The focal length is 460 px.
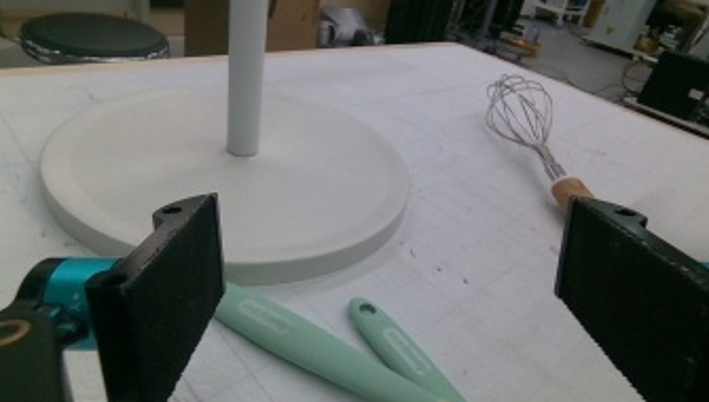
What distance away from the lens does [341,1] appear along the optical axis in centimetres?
297.3

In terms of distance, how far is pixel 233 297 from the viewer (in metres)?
0.185

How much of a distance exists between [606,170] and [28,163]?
417 millimetres

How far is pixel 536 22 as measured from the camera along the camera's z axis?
427.2 cm

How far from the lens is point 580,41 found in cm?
419.0

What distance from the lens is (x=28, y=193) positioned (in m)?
0.227

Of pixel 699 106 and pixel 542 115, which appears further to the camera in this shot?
pixel 699 106

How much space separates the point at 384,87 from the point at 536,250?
252 mm

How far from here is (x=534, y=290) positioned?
9.33 inches

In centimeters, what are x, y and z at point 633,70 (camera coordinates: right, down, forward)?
(214.0, -99.8, 352.7)

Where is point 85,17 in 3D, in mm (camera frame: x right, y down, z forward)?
(-694, -473, 1165)

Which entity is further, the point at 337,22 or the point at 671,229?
the point at 337,22

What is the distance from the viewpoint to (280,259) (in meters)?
0.204

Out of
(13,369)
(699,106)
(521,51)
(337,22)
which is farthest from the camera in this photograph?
(521,51)

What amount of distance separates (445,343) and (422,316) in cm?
1.6

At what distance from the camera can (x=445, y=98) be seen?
47.2 centimetres

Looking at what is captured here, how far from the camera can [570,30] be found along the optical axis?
4.268 m

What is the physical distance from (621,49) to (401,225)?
14.460 feet

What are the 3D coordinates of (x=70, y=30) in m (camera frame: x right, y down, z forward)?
(-0.669, -0.402, 1.064)

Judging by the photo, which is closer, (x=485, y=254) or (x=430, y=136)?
(x=485, y=254)

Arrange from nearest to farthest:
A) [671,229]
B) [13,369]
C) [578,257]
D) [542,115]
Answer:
1. [13,369]
2. [578,257]
3. [671,229]
4. [542,115]

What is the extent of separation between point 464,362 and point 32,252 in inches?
7.46

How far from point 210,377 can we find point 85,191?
0.119 m
